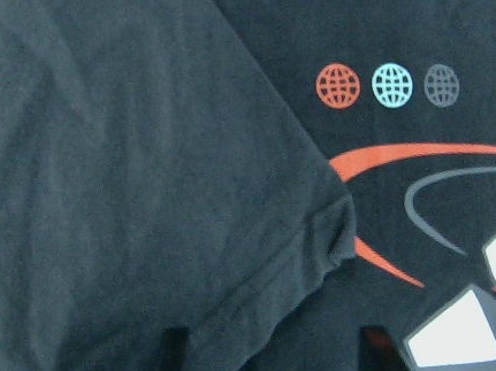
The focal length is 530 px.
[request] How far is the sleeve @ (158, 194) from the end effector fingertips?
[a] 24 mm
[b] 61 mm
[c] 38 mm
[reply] b
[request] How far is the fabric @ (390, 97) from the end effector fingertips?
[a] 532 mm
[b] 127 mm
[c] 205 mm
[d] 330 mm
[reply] b
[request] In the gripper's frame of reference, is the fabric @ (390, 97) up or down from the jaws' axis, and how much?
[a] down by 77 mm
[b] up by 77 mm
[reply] b
